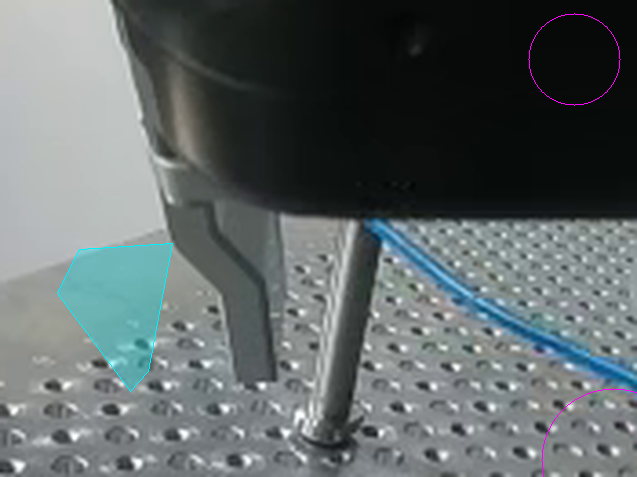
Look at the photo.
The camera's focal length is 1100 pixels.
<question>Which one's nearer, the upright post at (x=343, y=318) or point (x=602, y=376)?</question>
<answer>upright post at (x=343, y=318)</answer>
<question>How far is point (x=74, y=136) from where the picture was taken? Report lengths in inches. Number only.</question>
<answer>60.5</answer>
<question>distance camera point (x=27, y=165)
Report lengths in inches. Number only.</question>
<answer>62.6</answer>
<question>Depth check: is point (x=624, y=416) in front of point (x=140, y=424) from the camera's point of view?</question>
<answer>nope</answer>
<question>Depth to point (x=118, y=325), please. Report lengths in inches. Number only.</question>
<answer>14.0</answer>
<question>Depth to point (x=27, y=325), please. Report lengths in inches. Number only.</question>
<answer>13.6</answer>
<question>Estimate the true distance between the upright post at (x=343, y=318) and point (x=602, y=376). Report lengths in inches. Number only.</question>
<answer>4.9</answer>
